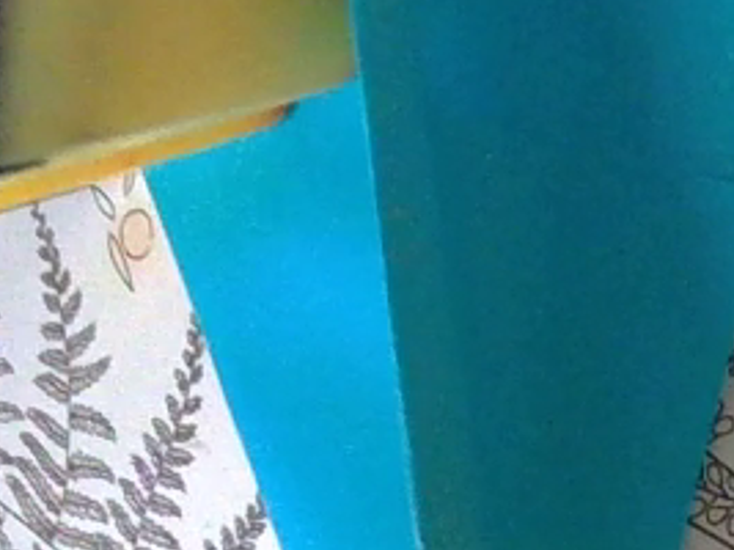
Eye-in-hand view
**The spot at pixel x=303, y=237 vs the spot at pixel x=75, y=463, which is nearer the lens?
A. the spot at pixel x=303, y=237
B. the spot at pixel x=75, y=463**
A. the spot at pixel x=303, y=237

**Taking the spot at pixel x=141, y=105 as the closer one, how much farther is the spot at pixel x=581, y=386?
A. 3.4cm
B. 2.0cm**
A. 3.4cm

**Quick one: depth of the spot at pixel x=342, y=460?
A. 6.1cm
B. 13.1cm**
B. 13.1cm

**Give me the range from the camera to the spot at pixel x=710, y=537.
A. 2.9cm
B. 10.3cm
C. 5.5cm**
B. 10.3cm

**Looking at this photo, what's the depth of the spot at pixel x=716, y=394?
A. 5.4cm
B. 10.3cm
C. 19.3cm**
B. 10.3cm

